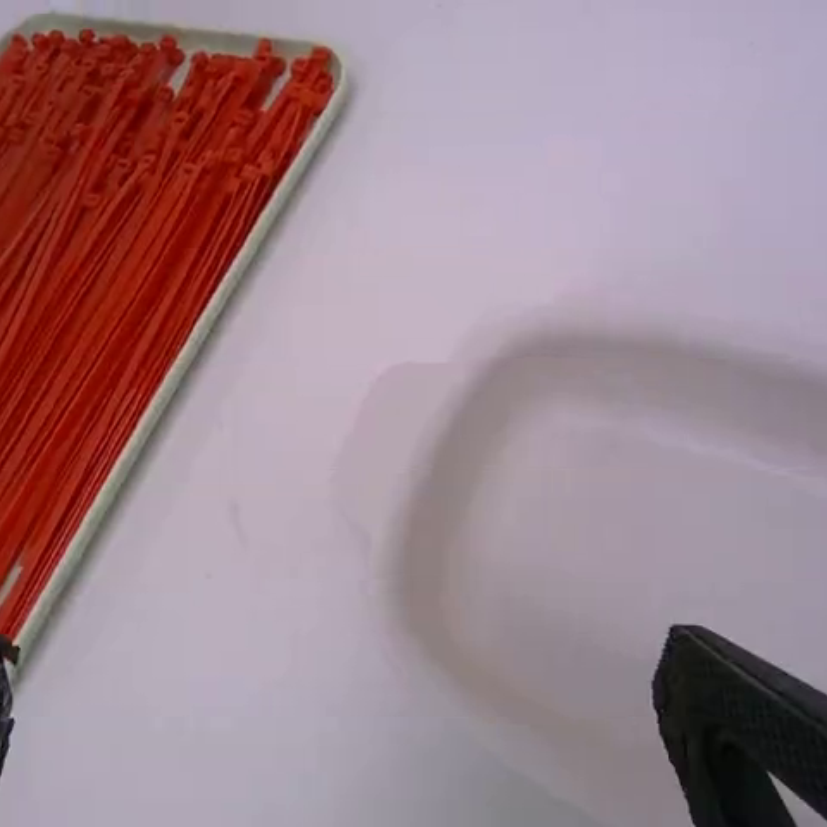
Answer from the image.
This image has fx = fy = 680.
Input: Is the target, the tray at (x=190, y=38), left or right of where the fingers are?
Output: left
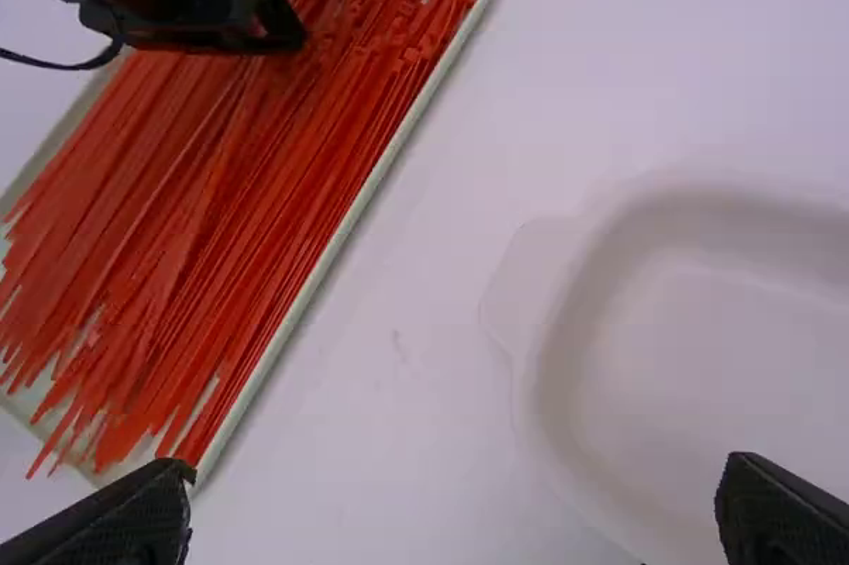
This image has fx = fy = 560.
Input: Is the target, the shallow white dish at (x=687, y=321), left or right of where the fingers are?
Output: right
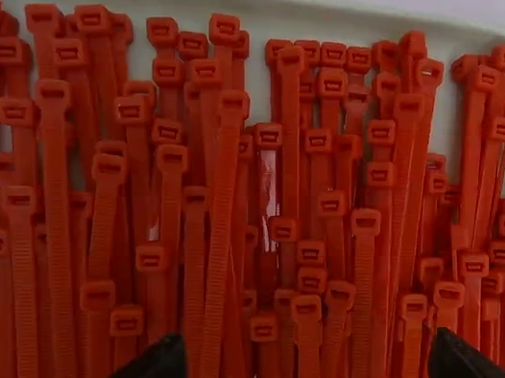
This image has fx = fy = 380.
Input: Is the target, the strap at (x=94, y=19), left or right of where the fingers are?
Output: left
